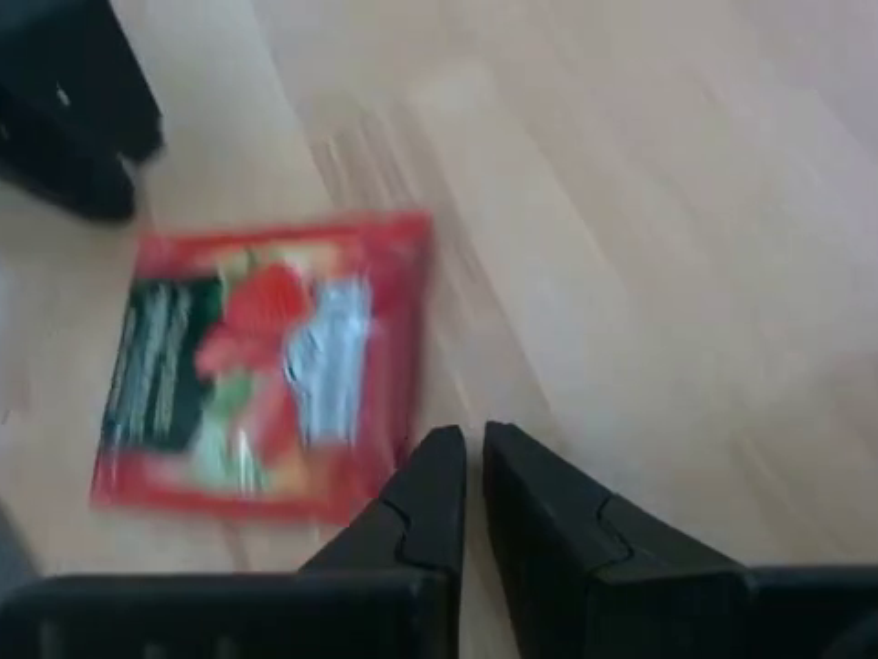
- For alignment with the red tea packet near [262, 367], how much vertical motion in the tool frame does the gripper need? Give it in millimeters.
- 11 millimeters up.
- Figure out whether the red tea packet near [262, 367] lies left or right of the hand.
- My answer: left.
- How far forward is the red tea packet near [262, 367], measured from the fingertips along where the gripper points? Give it in millimeters.
- About 8 millimeters.
